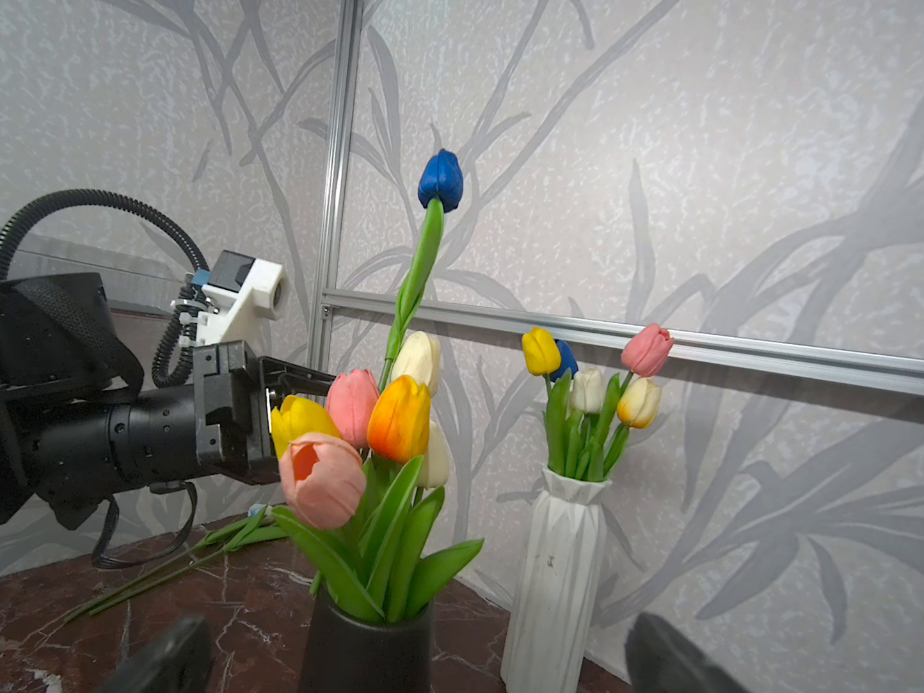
What lateral correction lines the TCP up with the black vase located at (363,681) in centimetres?

2.5cm to the left

Would moving the gripper 4cm in its pointing direction leave it still before the black vase located at (363,681)?

yes

How much left-right adjustment before the fingers are lined up with the white vase located at (551,612) in centimetres?

14.4cm to the right

Forward distance along the tool axis, fingertips to the white vase located at (551,612) in centimetres?

approximately 23.3cm

How far are the tips of the gripper jaws from the yellow tulip located at (299,417) in centimetres?

approximately 13.3cm

Relative to the claw's center line in the wrist camera, how far up or down is the black vase located at (363,681) in centimetres?

14.9cm down

